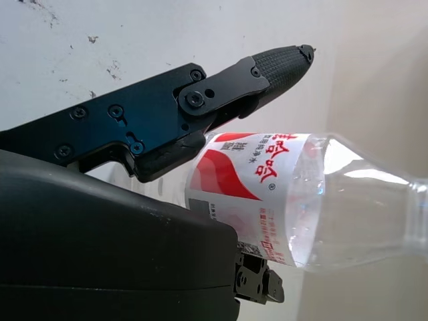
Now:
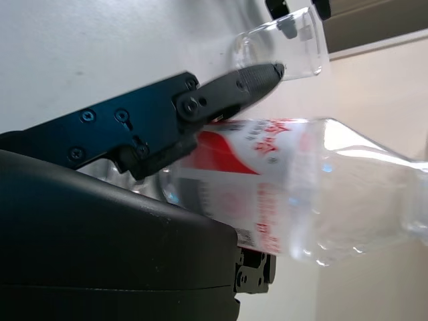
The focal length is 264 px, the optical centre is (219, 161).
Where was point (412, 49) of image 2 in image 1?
out of view
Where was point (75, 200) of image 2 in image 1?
on the gripper
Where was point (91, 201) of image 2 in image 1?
on the gripper
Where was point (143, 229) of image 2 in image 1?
on the gripper
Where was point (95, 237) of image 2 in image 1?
on the gripper
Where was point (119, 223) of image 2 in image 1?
on the gripper
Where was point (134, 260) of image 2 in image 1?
on the gripper
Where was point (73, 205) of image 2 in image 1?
on the gripper
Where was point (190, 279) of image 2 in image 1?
on the gripper
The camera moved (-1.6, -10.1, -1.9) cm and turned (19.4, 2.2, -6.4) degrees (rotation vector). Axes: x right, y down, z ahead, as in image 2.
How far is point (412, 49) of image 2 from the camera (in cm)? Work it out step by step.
Same point in image 1: out of view, so can't triangulate
Depth by eye ≈ 84.7 cm
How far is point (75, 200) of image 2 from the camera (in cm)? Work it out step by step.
Same point in image 1: it moves with the camera, so can't triangulate
Depth by eye ≈ 5.3 cm
